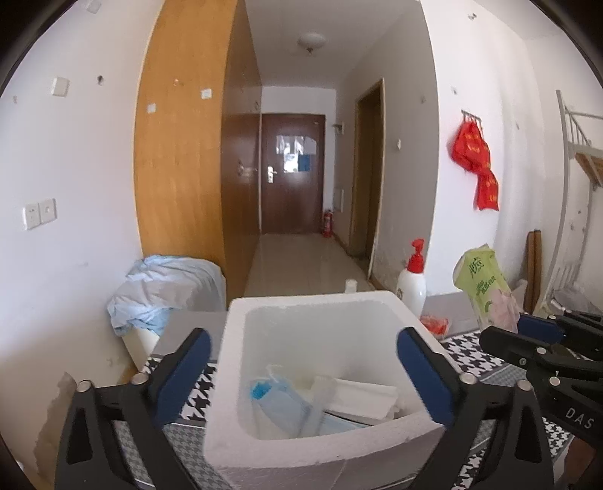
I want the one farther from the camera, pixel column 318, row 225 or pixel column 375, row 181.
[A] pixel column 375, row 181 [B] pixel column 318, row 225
B
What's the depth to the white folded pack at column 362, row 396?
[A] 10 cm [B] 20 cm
B
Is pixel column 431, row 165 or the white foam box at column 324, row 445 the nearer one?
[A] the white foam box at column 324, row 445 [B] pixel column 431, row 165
A
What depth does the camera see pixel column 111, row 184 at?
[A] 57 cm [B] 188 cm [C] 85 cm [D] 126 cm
C
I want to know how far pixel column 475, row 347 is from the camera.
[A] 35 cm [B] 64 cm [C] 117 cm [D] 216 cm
A
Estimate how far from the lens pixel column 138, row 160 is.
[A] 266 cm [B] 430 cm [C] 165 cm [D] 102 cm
D
